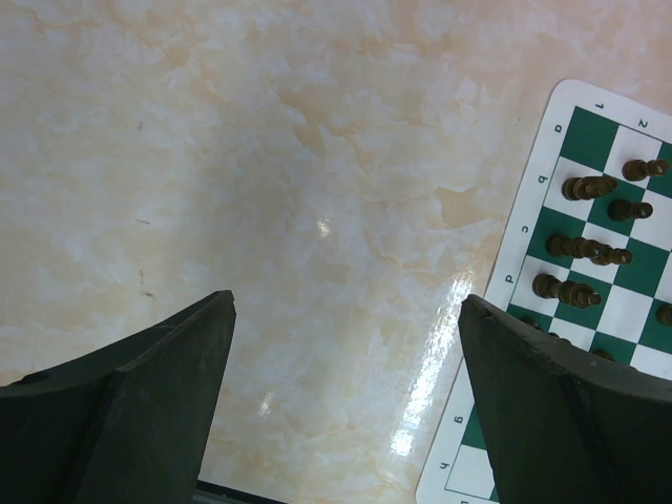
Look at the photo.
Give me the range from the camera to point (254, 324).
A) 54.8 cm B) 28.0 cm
B
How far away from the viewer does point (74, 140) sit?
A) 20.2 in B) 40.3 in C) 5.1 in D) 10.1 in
D
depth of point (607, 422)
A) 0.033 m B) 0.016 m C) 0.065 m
C
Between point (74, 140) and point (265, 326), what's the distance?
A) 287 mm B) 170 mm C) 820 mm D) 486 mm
B
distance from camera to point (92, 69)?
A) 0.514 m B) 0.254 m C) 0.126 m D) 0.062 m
B
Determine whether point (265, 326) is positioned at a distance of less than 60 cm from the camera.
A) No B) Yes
B
